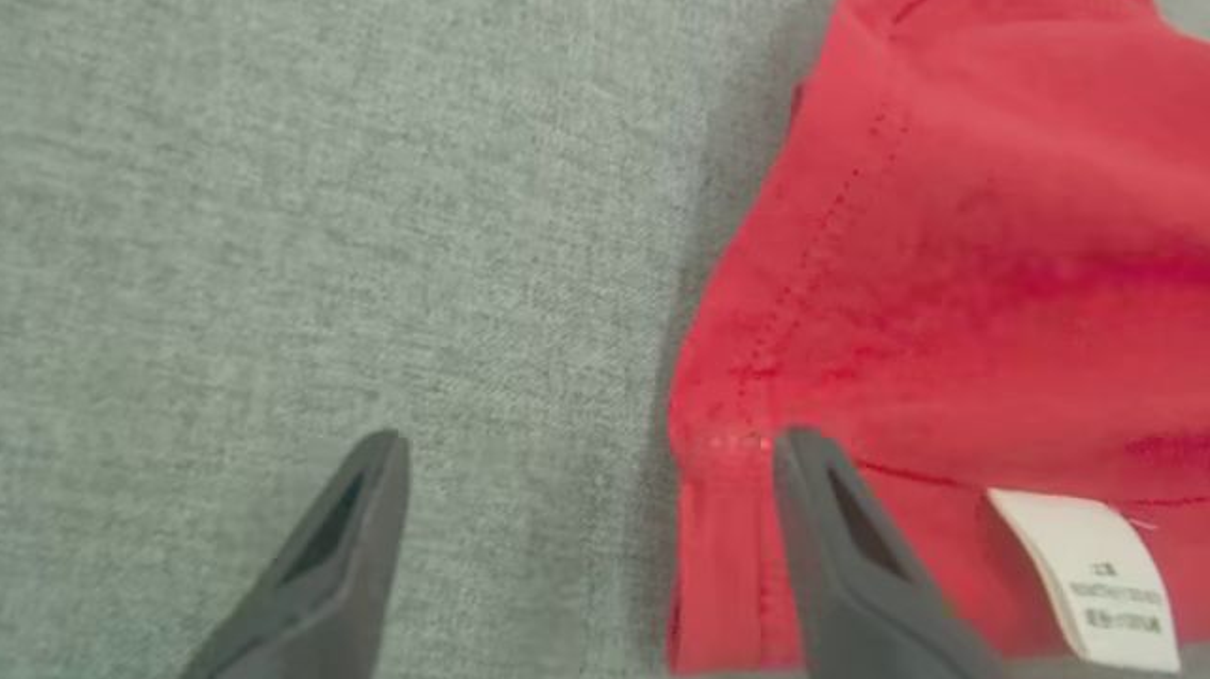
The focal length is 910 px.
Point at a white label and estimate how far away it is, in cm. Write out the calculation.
Position in the image: (1086, 549)
Edge pixels: (1053, 496), (1148, 670)
Size in pixels = sqrt((1148 - 1053)^2 + (670 - 496)^2) = 198 px
Real size ≈ 3.4 cm
Depth = focal length * real size / size in pixels = 910 * 3.4 / 198 = 15.6 cm
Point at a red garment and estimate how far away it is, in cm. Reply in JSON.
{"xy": [1103, 276], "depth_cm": 17.1}
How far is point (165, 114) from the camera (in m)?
0.124
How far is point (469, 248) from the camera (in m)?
0.137
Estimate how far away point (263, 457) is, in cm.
12.0
